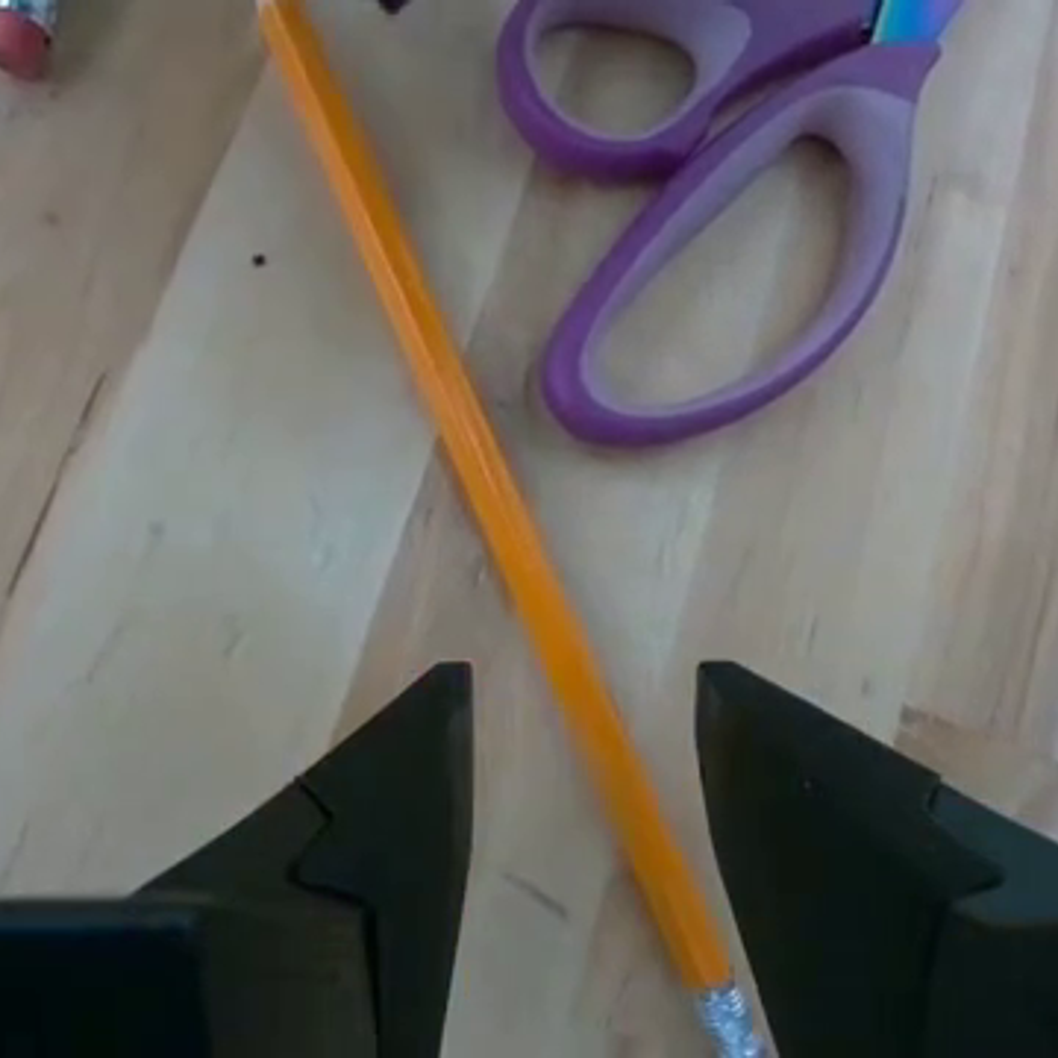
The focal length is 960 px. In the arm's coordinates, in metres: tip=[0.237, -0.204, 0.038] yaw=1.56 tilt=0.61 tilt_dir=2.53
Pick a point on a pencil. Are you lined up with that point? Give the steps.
Pencil: at (568, 659)
Going straight down, the gripper lands at: (485, 699)
Gap right in the picture ≈ 0.012 m
Gap up in the picture ≈ 0.006 m
Picture right, in the arm's axes = (cos(yaw), sin(yaw)) = (cos(1.56), sin(1.56)) = (0.011, 1.000)
Picture up, in the arm's axes = (-sin(yaw), cos(yaw)) = (-1.000, 0.011)
Move = gap right × picture right + gap up × picture up = 0.012 × (0.011, 1.000) + 0.006 × (-1.000, 0.011) = (-0.006, 0.012) m
Goal = tip + move = (0.237, -0.204) + (-0.006, 0.012) = (0.231, -0.192) m
Distance to move = √((-0.006)² + 0.012²) = 0.013 m
Lined up (within 0.02 m)? 0.013 < 0.02, so yes
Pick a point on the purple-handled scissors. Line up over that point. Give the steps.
Purple-handled scissors: at (856, 45)
Going straight down, the gripper lands at: (485, 699)
Gap right in the picture ≈ 0.067 m
Gap up in the picture ≈ 0.115 m
Picture right, in the arm's axes = (cos(yaw), sin(yaw)) = (cos(1.56), sin(1.56)) = (0.011, 1.000)
Picture up, in the arm's axes = (-sin(yaw), cos(yaw)) = (-1.000, 0.011)
Move = gap right × picture right + gap up × picture up = 0.067 × (0.011, 1.000) + 0.115 × (-1.000, 0.011) = (-0.114, 0.068) m
Goal = tip + move = (0.237, -0.204) + (-0.114, 0.068) = (0.123, -0.136) m
Distance to move = √((-0.114)² + 0.068²) = 0.133 m
Lined up before the move (within 0.02 m)? 0.133 ≥ 0.02, so no
